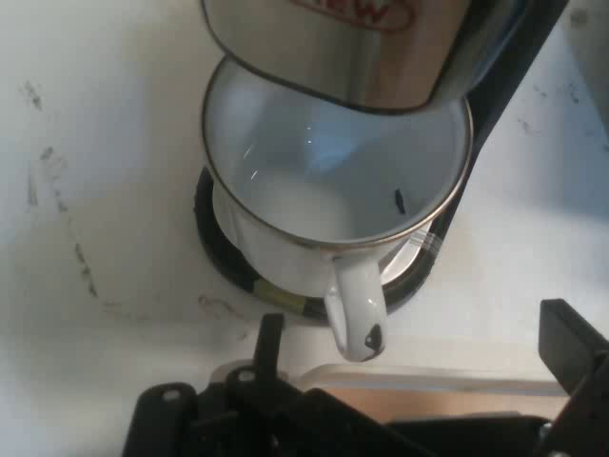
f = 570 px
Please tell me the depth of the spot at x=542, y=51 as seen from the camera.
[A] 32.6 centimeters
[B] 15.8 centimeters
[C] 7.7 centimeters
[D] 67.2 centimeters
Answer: A
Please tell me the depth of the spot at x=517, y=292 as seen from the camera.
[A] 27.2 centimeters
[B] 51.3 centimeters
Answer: A
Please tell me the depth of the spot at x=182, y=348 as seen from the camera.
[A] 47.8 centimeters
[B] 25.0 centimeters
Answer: B
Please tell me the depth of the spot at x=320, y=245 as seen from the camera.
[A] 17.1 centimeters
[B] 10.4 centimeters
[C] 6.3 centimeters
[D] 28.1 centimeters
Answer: A
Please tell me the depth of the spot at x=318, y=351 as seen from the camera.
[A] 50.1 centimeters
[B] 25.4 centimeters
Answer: B
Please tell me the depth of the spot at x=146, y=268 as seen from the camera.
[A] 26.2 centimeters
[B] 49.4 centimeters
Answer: A
